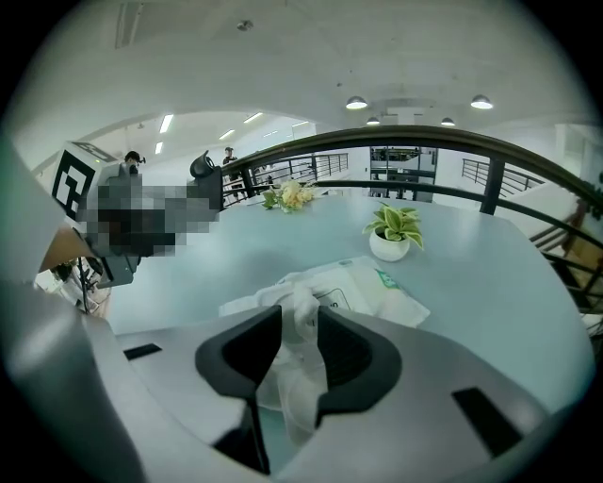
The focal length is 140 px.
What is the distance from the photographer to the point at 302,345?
0.092m

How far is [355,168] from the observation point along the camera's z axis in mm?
5942

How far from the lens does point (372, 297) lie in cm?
12.0

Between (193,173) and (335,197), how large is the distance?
48.55 inches

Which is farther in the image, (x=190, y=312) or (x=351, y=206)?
(x=351, y=206)

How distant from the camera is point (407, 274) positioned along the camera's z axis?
0.563ft

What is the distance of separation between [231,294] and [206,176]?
1.184 metres

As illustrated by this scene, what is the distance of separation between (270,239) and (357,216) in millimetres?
228

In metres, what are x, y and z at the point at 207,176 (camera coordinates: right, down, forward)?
(-0.764, -0.498, 0.965)

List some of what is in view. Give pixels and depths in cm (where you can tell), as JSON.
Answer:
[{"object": "pack", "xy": [364, 289], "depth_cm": 12.7}, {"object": "crumpled wet wipe", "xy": [293, 377]}]

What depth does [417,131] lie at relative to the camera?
348 millimetres

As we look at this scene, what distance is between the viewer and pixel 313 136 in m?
0.575

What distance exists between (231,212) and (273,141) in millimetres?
5783

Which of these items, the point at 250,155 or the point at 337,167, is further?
the point at 337,167

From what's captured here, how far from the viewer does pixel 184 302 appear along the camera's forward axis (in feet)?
0.595

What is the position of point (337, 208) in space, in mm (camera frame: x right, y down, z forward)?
(109, -96, 431)

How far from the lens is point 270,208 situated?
0.524m

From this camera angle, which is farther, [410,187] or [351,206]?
[410,187]
